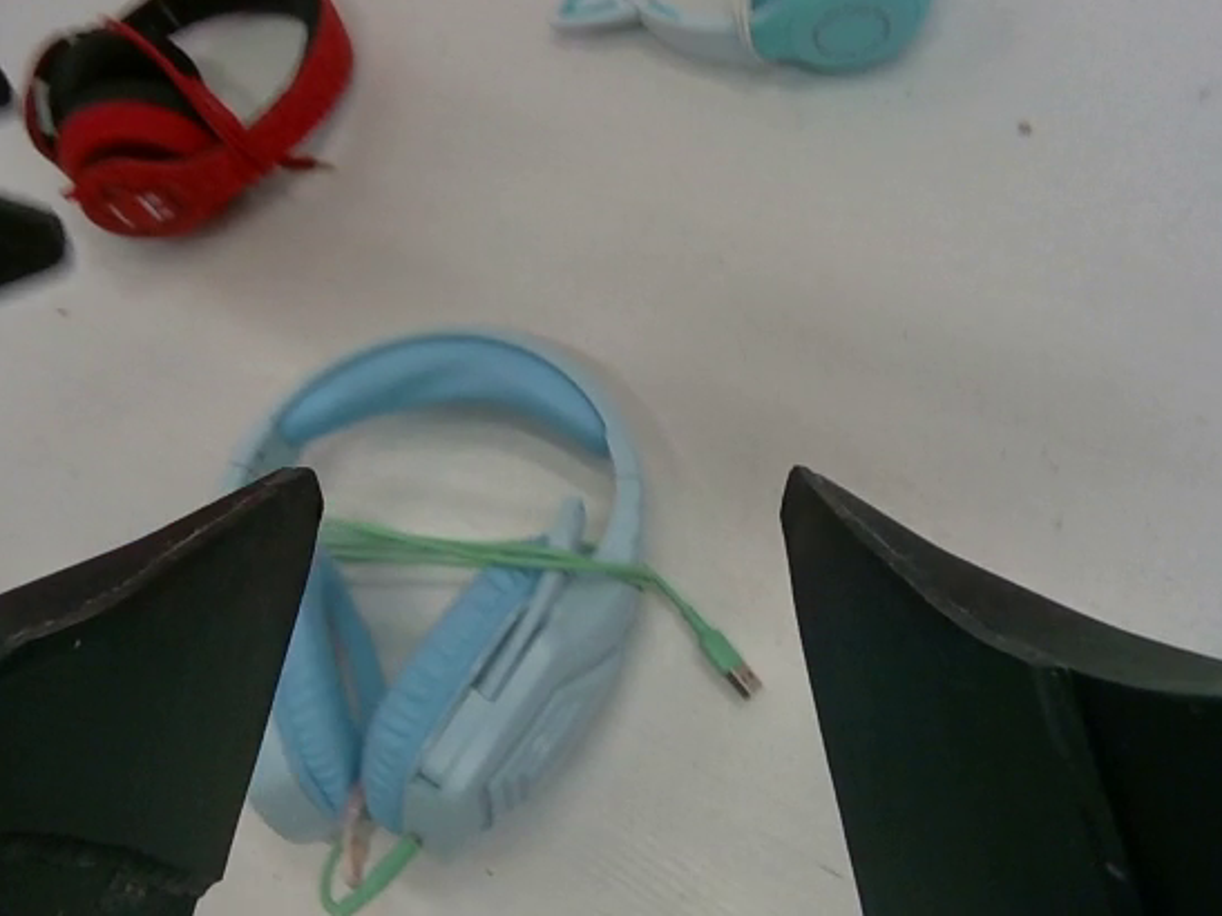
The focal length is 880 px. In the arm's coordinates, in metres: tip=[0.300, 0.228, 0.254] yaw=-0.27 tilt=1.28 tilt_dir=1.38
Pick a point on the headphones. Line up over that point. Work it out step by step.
Headphones: at (155, 155)
Going straight down, the gripper lands at: (723, 638)
Gap right in the image ≈ -0.270 m
Gap up in the image ≈ 0.240 m
Image right, in the arm's axes = (cos(yaw), sin(yaw)) = (cos(-0.27), sin(-0.27)) = (0.964, -0.267)
Image up, in the arm's axes = (-sin(yaw), cos(yaw)) = (0.267, 0.964)
Move = gap right × image right + gap up × image up = -0.270 × (0.964, -0.267) + 0.240 × (0.267, 0.964) = (-0.196, 0.303) m
Target = tip + move = (0.300, 0.228) + (-0.196, 0.303) = (0.104, 0.531) m
Length of the move = √((-0.196)² + 0.303²) = 0.361 m
Lined up to begin with (within 0.02 m)? 0.361 ≥ 0.02, so no
